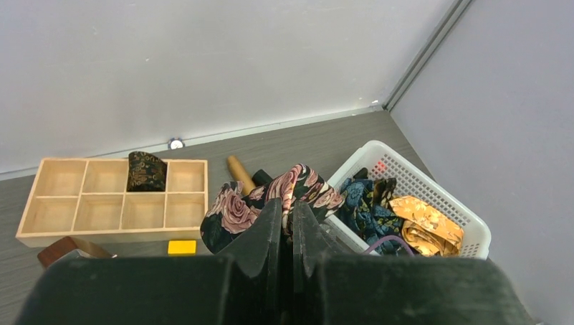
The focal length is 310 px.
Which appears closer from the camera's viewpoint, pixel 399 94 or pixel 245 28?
pixel 245 28

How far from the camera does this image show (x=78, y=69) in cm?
51.7

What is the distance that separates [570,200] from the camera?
632 millimetres

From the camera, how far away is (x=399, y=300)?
0.100 ft

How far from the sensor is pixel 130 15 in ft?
1.58

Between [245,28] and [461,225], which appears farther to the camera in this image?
[461,225]

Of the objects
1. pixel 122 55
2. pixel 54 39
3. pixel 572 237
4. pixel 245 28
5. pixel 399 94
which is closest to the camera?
pixel 54 39

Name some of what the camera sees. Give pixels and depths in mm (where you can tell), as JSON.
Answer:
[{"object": "bunched fabric", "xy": [234, 213], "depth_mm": 179}, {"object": "wooden compartment tray", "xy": [109, 202], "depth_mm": 604}, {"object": "dark rolled tie", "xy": [146, 171]}]

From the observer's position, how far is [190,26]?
536 millimetres

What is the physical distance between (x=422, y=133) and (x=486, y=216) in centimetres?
28.9

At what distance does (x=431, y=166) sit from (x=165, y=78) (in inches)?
30.21

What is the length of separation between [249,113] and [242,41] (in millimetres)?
218

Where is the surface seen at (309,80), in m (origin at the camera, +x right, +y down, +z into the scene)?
(0.056, -0.204, 0.776)

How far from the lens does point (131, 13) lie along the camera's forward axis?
480 millimetres

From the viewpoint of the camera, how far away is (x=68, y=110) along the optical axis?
572mm

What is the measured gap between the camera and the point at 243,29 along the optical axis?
581mm

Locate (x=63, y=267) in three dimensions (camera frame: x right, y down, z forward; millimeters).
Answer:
(-24, 11, 33)

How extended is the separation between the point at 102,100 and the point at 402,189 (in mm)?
688
